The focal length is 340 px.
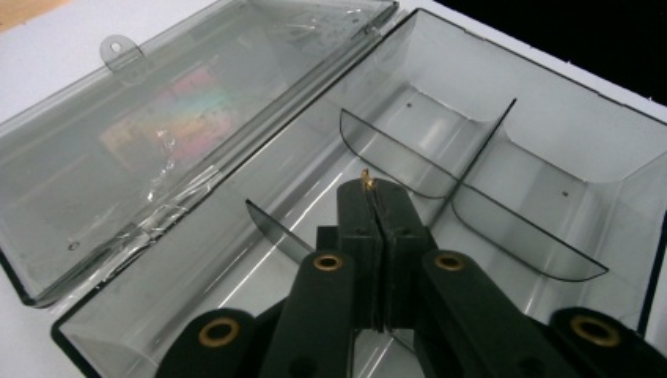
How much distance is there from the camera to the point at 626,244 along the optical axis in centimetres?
12.1

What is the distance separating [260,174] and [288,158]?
0.02 meters

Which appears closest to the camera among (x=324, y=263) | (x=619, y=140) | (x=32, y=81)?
(x=324, y=263)

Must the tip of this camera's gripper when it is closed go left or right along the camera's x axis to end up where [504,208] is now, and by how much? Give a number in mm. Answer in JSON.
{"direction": "right", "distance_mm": 56}

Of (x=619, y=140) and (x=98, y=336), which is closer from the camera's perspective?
(x=98, y=336)

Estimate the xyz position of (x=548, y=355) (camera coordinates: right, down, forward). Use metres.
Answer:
(0.031, 0.024, 0.049)

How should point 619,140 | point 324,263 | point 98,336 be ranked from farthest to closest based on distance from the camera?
point 619,140
point 98,336
point 324,263

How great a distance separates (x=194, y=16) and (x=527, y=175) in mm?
218

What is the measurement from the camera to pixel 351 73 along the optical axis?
142mm

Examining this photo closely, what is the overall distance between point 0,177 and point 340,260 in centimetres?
16.1

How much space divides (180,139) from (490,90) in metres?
0.15

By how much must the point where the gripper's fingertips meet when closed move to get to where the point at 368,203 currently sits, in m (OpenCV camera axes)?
(0.000, -0.003, -0.018)

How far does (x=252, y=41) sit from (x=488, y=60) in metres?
0.13

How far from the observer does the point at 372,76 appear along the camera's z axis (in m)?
0.16

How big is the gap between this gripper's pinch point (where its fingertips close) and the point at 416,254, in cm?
3.7

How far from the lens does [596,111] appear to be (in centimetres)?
14.6

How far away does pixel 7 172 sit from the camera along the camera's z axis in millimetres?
146

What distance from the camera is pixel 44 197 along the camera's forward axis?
13.5cm

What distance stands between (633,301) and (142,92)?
222 millimetres

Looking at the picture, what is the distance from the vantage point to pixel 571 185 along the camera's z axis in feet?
0.55

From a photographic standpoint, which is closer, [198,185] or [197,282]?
[198,185]

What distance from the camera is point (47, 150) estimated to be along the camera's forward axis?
155mm

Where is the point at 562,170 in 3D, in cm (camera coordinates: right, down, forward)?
(11.5, -0.9, 17.1)

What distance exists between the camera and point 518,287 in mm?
141

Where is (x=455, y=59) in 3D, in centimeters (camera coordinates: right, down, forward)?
(6.1, -6.5, 17.0)

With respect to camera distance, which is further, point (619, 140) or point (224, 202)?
point (619, 140)

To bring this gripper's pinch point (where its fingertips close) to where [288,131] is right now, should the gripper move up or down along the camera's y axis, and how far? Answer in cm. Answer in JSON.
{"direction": "up", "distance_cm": 2.9}
